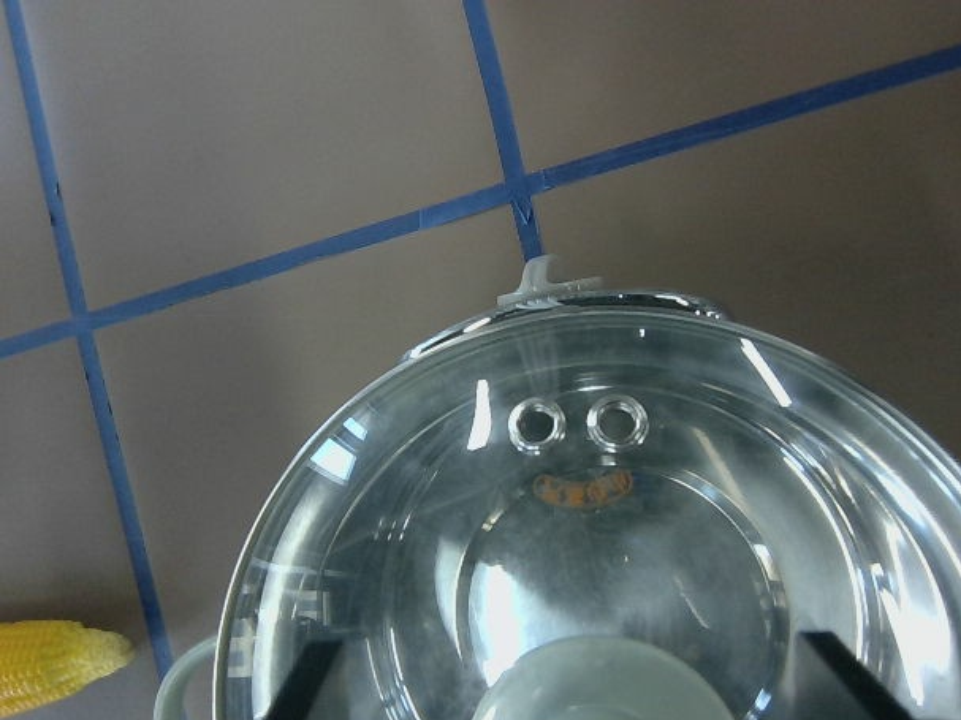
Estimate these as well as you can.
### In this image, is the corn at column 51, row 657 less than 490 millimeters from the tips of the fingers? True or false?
True.

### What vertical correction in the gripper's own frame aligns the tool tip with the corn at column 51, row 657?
Down: 94 millimeters.

